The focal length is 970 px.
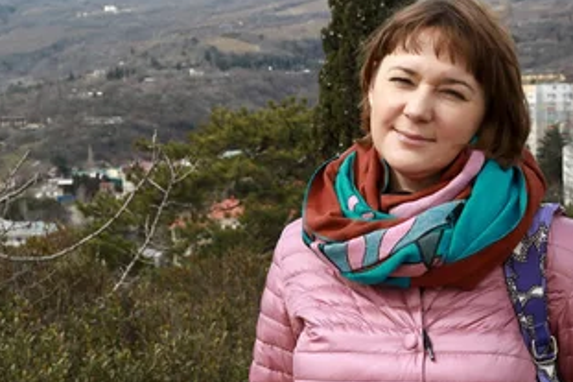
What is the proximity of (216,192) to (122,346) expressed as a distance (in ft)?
43.1

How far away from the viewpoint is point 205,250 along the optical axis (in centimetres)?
1597

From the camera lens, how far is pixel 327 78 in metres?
14.4

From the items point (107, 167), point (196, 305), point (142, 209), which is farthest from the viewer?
point (107, 167)

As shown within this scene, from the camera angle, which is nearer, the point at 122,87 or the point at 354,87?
the point at 354,87

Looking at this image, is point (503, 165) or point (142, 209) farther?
point (142, 209)

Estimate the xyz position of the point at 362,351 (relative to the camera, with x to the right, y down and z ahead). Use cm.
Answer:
(12, 25, 155)

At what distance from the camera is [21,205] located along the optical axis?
8912 millimetres

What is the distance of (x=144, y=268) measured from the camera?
12049 millimetres

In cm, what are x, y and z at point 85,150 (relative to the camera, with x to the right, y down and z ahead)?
(-786, -159, 3765)

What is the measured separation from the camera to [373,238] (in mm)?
1524

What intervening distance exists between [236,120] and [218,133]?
1.54 feet

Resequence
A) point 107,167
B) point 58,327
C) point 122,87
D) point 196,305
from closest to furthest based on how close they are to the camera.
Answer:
1. point 58,327
2. point 196,305
3. point 107,167
4. point 122,87

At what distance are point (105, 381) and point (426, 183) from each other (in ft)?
7.67

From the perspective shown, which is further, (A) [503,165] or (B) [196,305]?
(B) [196,305]

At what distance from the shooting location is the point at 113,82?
2864 inches

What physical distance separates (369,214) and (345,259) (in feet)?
0.34

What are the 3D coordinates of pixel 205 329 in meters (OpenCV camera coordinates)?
(-0.45, 0.77, 5.41)

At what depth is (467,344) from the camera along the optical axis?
150cm

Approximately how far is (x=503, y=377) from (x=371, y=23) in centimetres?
1255

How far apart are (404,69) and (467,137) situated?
152 mm

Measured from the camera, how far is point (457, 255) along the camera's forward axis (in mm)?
1479

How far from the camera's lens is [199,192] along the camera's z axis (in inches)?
702
